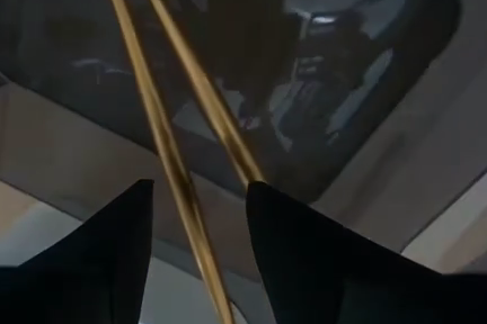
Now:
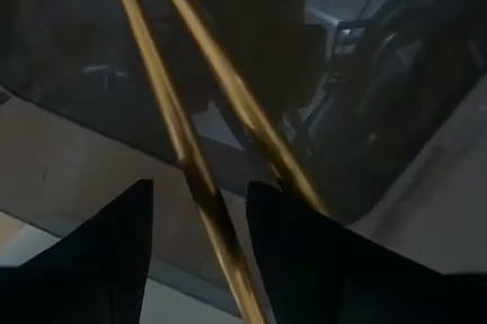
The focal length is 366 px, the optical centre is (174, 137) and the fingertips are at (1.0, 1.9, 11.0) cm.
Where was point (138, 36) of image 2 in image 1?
[126, 39]
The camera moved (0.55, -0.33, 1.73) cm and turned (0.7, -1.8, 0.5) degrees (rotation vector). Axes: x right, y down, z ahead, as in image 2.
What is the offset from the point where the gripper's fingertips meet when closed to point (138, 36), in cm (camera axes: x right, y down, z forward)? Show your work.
In image 1: (126, 39)
Lens distortion: small
Without the rotation = (126, 39) rotated by (-0.7, 1.8, -0.5) degrees = (137, 44)
Parallax in y = 44 - 36 = 8 px, too small to triangulate
Estimated depth ~ 13.2 cm
Right of the camera = (x - centre x) * depth / focal length = (138 - 174) * 13.2 / 366 = -1.3 cm
Down from the camera = (y - centre y) * depth / focal length = (36 - 137) * 13.2 / 366 = -3.6 cm
From the fingertips = (right, down, depth) - fingertips = (-1.3, -3.6, 13.2) - (1.0, 1.9, 11.0) = (-2.3, -5.5, 2.2) cm
Between the fingers? no
